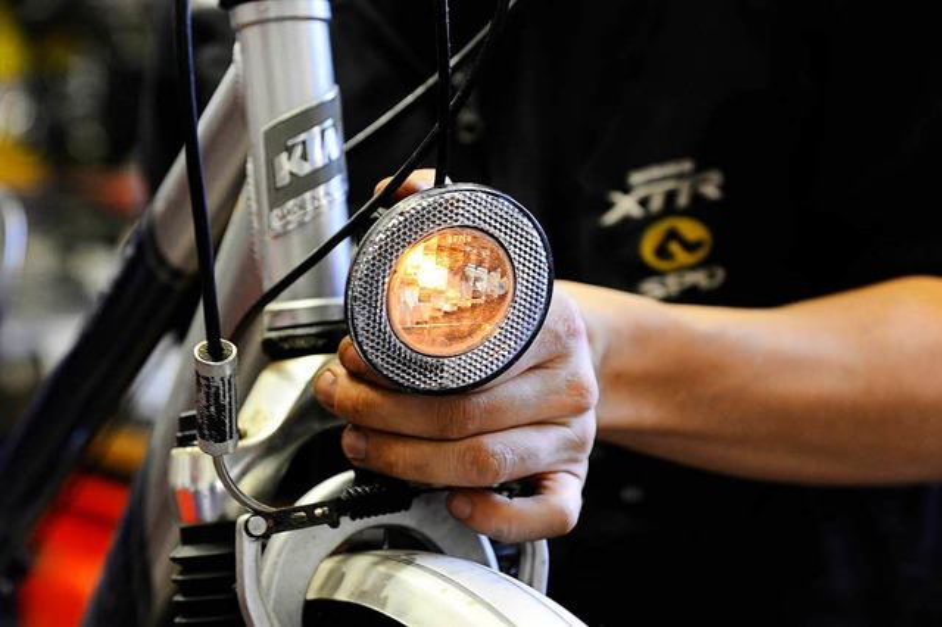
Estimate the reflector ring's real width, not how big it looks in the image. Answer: 7.8cm.
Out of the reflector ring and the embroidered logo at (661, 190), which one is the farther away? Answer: The embroidered logo.
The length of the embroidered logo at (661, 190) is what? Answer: 7.4cm.
